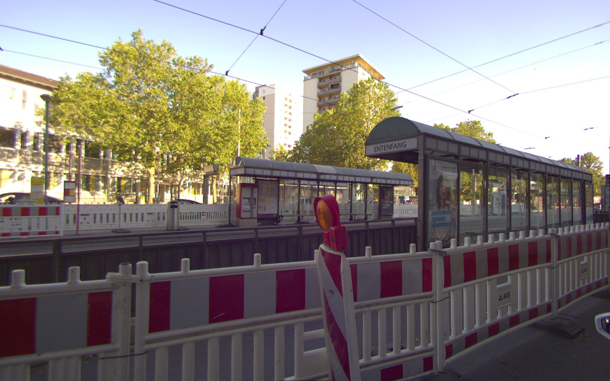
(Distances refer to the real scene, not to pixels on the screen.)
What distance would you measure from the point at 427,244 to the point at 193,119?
110ft

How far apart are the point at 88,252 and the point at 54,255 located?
0.67 meters

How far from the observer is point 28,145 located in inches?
1205

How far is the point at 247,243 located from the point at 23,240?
23.5 ft

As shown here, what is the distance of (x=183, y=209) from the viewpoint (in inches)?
536

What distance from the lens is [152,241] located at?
994 cm

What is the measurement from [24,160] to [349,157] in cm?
3607

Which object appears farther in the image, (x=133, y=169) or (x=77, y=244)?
(x=133, y=169)

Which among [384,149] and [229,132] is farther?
[229,132]

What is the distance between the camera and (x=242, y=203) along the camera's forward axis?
47.2 feet

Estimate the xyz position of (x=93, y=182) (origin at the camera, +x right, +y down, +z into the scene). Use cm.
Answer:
(-2481, -118, 3625)

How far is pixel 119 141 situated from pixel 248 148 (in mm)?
16916

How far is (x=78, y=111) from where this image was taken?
1009 inches

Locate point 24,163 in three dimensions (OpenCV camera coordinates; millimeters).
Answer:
(-27442, -2772, 30374)

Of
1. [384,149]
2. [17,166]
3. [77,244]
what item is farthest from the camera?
[17,166]

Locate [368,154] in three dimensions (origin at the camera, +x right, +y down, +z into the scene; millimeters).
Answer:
(1499, -911, 7722)

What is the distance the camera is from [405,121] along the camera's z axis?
6698 mm

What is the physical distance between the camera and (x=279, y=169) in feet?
47.0

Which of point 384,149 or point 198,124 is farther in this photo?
point 198,124

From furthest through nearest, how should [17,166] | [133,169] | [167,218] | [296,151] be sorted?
[296,151]
[133,169]
[17,166]
[167,218]

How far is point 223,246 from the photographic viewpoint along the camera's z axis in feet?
30.3

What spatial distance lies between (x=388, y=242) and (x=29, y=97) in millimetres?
39273

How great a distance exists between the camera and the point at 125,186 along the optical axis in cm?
3957
